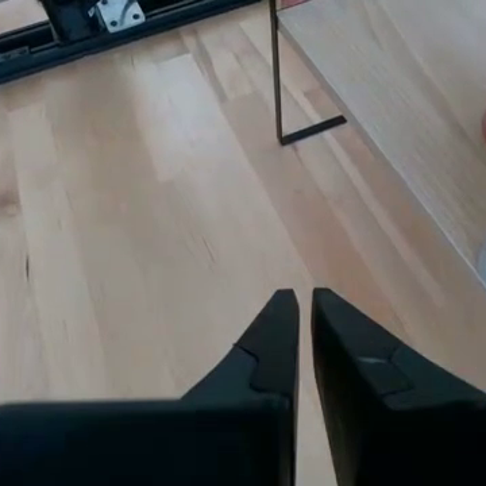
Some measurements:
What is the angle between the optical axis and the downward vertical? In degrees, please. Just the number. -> 31
